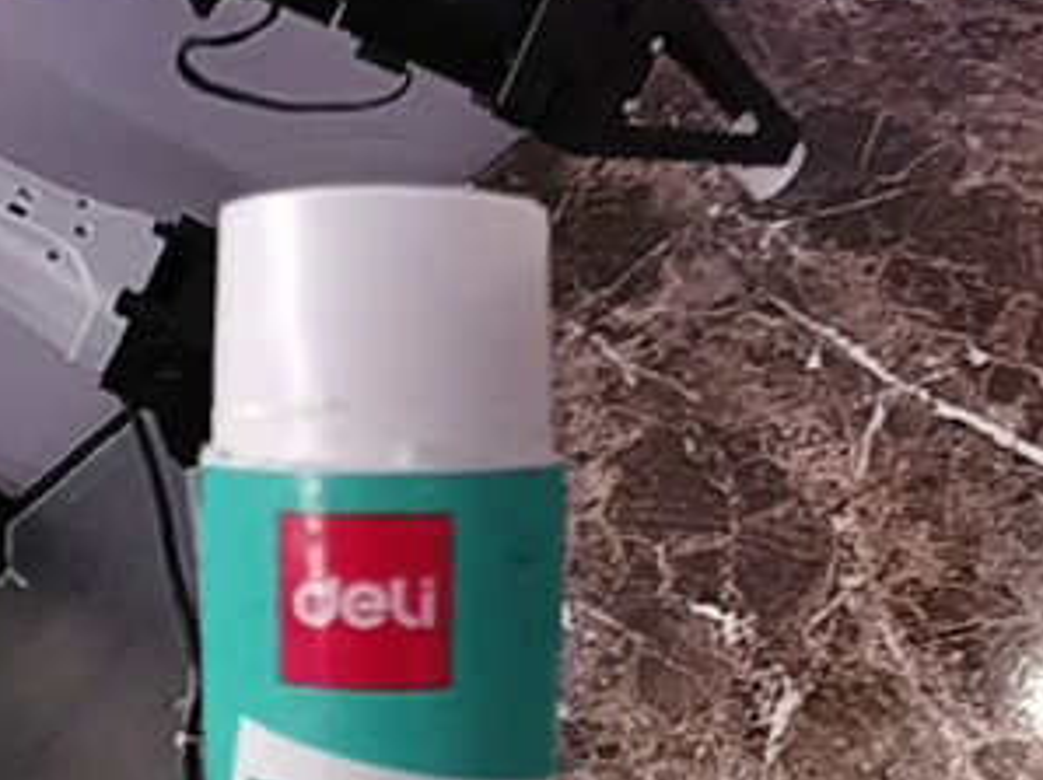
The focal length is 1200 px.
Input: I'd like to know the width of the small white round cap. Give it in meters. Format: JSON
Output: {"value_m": 0.020}
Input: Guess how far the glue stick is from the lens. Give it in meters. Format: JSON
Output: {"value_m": 0.066}
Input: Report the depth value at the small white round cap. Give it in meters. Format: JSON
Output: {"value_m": 0.068}
